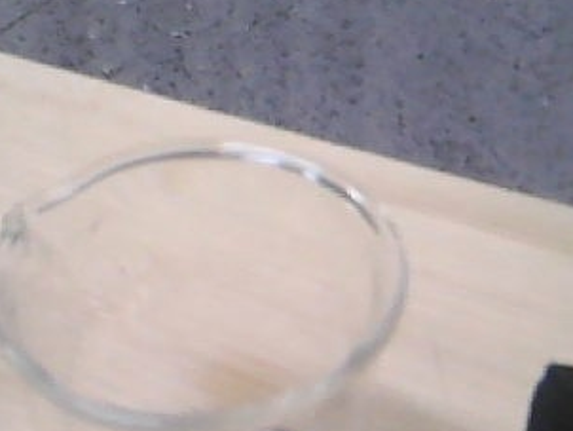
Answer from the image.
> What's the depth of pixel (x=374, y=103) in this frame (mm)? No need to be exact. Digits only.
274
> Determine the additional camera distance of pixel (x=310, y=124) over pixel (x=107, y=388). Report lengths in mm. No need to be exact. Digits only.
97
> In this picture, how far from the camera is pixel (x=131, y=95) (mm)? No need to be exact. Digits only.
246
